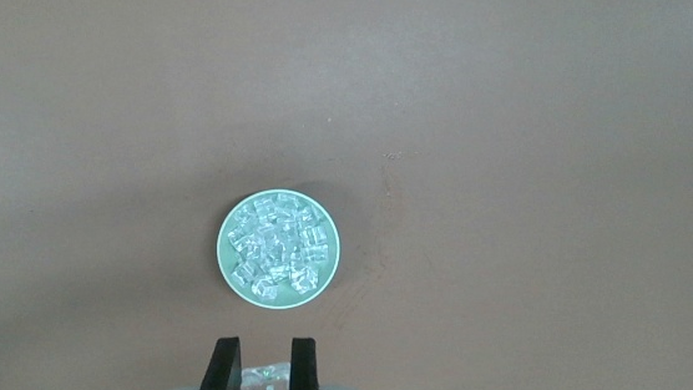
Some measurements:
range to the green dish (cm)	53.3
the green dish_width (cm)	13.5
